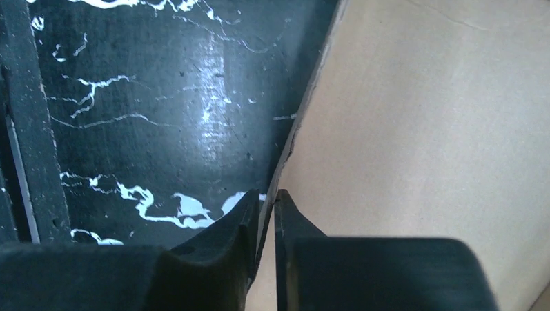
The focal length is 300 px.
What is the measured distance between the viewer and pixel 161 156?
0.582 feet

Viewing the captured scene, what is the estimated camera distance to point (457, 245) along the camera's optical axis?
0.033 m

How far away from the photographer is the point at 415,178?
6.81 inches

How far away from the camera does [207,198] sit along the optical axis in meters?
0.183

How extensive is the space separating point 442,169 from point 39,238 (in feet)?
0.877

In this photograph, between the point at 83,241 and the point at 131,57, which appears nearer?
the point at 131,57

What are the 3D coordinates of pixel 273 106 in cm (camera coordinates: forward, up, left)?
(16.7, 2.7, 0.1)

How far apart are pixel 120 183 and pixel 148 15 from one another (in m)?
0.098

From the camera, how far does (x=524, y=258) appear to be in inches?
7.27

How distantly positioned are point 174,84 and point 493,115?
177mm

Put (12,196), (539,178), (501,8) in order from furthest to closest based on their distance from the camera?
(12,196)
(539,178)
(501,8)

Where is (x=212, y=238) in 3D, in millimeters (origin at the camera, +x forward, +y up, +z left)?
(83, -23, 17)

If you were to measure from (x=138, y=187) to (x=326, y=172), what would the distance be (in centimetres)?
11.4

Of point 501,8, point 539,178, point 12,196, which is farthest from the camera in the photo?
point 12,196

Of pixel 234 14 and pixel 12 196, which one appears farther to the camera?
pixel 12 196

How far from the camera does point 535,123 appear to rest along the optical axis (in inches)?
6.39

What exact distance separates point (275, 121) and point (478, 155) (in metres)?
0.119

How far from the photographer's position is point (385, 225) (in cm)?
18.2

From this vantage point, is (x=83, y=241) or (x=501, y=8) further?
(x=83, y=241)

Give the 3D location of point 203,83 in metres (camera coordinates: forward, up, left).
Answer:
(0.165, 0.039, 0.039)

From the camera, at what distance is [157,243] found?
0.193 m

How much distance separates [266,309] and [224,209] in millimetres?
77

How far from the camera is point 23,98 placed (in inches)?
7.02
